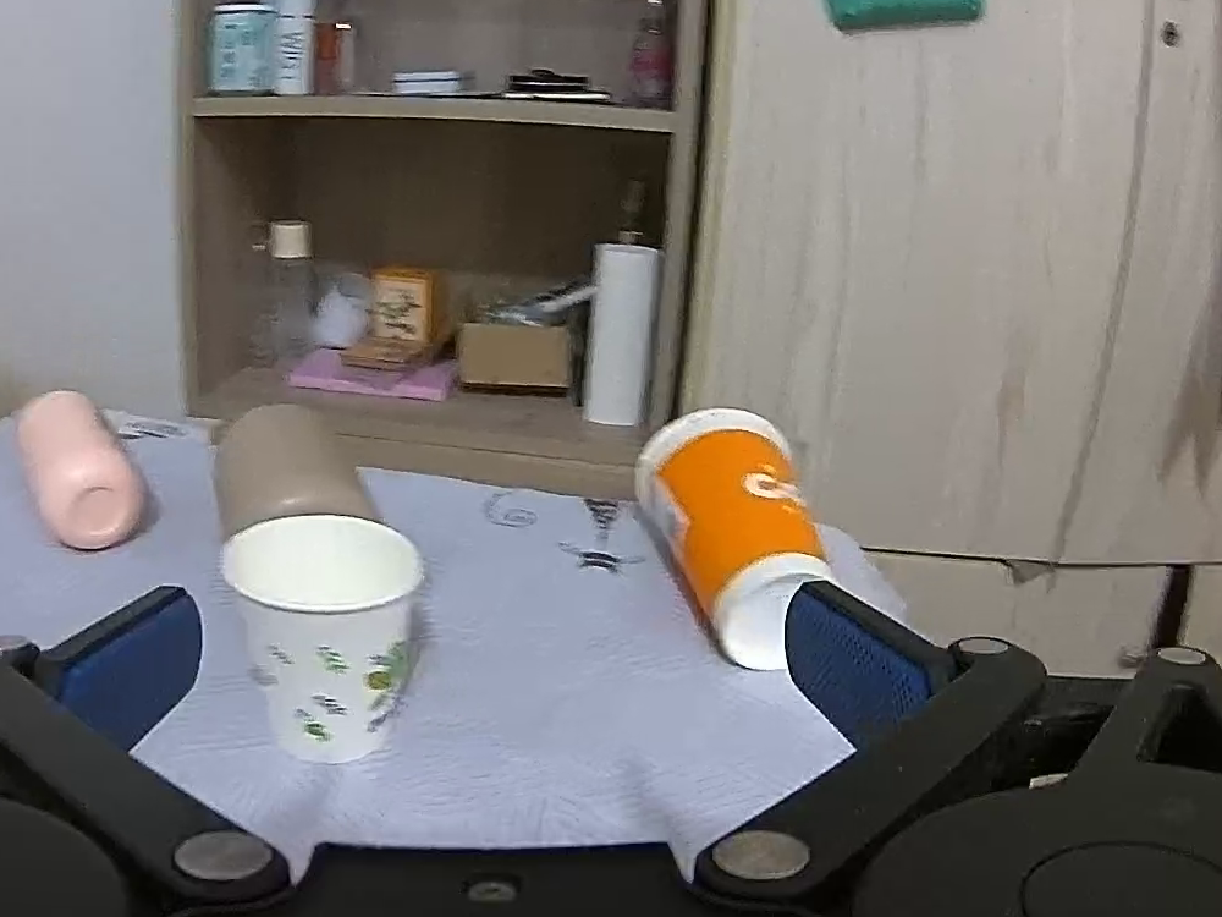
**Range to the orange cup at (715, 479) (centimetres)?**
Somewhere near 45.5 centimetres.

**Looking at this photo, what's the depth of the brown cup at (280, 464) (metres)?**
Estimated at 0.431 metres.

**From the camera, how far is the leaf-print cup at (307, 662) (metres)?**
It's 0.312 metres away.

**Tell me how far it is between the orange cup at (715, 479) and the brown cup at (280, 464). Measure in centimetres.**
Around 21.7 centimetres, point to point.

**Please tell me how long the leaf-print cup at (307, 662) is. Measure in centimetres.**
9.8 centimetres, roughly.

